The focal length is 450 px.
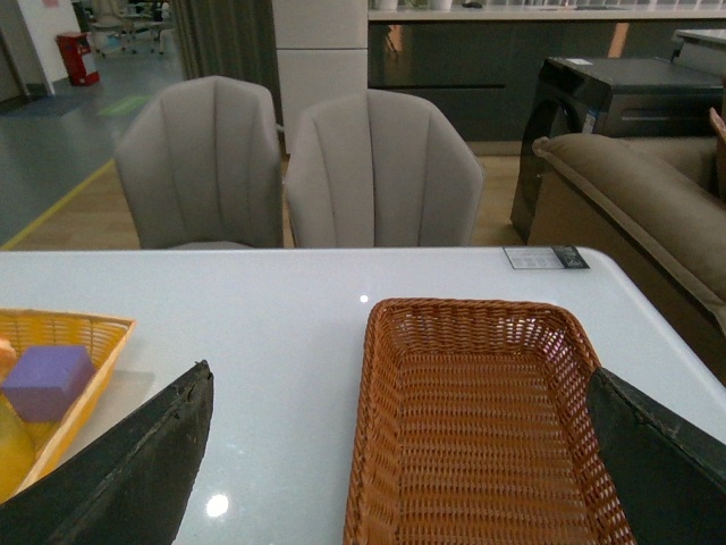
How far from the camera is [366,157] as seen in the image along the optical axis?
1065mm

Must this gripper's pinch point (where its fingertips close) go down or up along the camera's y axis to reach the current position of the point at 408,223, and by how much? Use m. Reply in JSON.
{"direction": "up", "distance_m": 0.161}

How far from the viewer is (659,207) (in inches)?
44.06

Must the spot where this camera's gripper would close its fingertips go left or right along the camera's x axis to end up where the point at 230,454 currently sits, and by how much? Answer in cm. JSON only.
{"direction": "left", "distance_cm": 14.4}

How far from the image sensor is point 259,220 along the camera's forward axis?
1264 mm

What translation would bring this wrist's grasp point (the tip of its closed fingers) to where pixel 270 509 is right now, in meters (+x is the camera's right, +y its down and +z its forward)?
(-0.094, 0.192, 0.316)

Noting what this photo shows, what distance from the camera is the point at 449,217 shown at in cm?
110.9

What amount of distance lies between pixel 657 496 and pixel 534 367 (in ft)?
1.733

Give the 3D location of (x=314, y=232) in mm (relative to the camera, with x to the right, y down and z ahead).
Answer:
(-112, -106, 1046)

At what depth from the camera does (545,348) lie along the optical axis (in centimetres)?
58.5

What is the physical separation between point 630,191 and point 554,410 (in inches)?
36.90

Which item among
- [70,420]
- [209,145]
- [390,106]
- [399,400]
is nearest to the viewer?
[70,420]

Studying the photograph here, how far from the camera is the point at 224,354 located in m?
0.583

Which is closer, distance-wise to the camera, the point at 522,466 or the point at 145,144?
the point at 522,466

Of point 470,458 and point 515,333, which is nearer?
point 470,458

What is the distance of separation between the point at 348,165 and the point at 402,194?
150 mm

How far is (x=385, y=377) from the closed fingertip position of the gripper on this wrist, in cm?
42.1

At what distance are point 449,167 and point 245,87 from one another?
57.4 centimetres

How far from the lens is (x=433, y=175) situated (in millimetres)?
1081

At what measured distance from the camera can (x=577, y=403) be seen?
50.0 centimetres

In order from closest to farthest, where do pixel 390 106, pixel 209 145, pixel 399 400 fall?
pixel 399 400
pixel 390 106
pixel 209 145

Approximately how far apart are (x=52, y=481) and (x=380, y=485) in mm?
376

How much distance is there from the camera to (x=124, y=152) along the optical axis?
47.34 inches

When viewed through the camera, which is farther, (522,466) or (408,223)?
(408,223)

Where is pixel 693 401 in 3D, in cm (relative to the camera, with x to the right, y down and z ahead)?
(40.1, 15.0, 54.3)

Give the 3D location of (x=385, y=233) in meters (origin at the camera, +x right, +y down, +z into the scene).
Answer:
(0.055, -0.114, 1.152)

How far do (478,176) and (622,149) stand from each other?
61.4 cm
